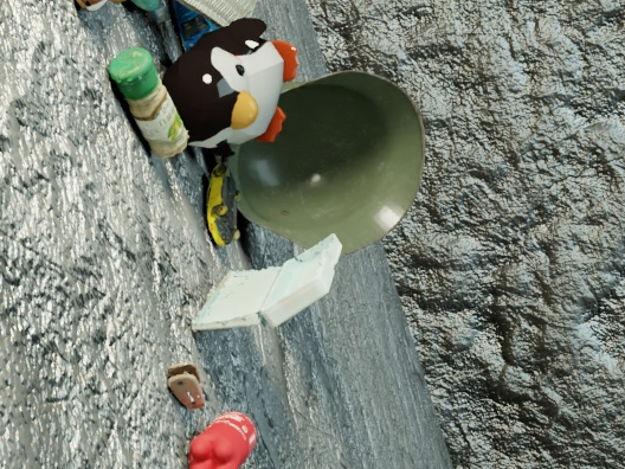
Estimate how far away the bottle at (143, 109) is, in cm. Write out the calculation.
Edges: (123, 50), (172, 156)
Actual size: about 10.9 cm
Size in the image = sqrt((172 - 123)^2 + (156 - 50)^2) = 117 px
Focal length: about 1090 px
Depth = focal length * actual size / size in the image = 1090 * 10.9 / 117 = 101.5 cm
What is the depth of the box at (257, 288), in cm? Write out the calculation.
Edges: (192, 322), (335, 269)
Actual size: about 15.0 cm
Size in the image = sqrt((335 - 192)^2 + (322 - 269)^2) = 153 px
Depth = focal length * actual size / size in the image = 1090 * 15.0 / 153 = 106.9 cm
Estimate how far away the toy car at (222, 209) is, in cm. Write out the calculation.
Edges: (218, 162), (221, 247)
Actual size: about 9.4 cm
Size in the image = sqrt((221 - 218)^2 + (247 - 162)^2) = 85 px
Depth = focal length * actual size / size in the image = 1090 * 9.4 / 85 = 120.5 cm
